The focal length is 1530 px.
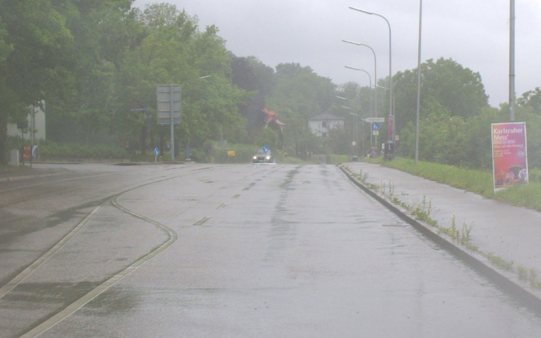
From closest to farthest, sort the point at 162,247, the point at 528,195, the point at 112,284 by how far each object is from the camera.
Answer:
the point at 112,284, the point at 162,247, the point at 528,195

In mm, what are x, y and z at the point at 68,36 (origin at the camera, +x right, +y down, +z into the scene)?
(-6728, -4402, 51073)

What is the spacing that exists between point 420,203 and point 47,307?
18.7 m

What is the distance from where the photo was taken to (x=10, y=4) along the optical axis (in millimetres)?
48123

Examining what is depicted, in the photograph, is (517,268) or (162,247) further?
(162,247)

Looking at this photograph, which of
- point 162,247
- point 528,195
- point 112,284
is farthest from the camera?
point 528,195

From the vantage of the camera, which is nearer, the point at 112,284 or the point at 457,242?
the point at 112,284

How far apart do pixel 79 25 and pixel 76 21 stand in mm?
304

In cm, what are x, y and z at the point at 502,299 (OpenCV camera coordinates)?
(219, 123, 1436)

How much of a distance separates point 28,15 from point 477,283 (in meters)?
35.2

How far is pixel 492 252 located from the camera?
1859 cm

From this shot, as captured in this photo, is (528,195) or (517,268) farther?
(528,195)

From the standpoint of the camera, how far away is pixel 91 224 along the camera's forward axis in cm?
2546

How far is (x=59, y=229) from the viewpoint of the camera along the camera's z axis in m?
24.1

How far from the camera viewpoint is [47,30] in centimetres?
4958

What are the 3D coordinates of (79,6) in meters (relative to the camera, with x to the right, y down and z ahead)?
(-6.50, -5.53, 52.22)

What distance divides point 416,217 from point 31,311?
1609 cm

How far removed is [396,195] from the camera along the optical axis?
3551 cm

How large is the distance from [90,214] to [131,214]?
2.46 feet

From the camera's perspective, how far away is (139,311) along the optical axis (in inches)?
526

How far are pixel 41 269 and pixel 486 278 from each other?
4949 millimetres

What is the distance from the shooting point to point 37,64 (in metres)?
50.7

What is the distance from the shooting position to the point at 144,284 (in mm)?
15449
